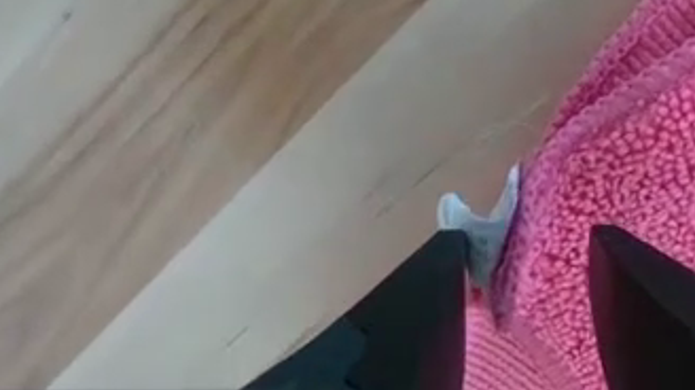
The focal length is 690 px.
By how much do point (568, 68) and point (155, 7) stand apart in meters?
0.073

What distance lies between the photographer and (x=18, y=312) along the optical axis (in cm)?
15.5

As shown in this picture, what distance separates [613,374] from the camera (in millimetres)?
90

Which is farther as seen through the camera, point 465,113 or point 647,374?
point 465,113

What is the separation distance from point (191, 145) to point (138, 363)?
0.169 feet

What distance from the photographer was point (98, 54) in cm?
12.9

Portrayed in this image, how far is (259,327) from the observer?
0.479 feet

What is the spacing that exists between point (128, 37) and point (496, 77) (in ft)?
0.215

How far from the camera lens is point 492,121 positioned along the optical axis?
4.73 inches

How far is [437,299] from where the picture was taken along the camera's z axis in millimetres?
79

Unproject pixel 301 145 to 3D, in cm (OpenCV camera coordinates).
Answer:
(-0.8, -0.9, 12.9)

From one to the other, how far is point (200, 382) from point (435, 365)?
0.093 m

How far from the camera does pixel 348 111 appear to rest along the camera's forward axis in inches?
4.90

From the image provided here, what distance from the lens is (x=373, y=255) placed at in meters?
0.135

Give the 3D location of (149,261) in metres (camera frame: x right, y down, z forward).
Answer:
(-0.038, 0.013, 0.145)

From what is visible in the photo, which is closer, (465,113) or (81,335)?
(465,113)

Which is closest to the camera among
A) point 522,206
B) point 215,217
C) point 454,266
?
point 454,266

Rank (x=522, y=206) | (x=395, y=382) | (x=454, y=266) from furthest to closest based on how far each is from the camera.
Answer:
(x=522, y=206) → (x=454, y=266) → (x=395, y=382)

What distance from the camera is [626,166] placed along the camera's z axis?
0.360 feet

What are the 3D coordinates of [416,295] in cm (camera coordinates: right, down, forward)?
(0.8, 1.2, 8.0)

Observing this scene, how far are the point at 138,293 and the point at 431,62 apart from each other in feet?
0.250

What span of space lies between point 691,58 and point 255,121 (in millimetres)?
77

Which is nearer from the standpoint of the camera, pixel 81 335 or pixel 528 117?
pixel 528 117
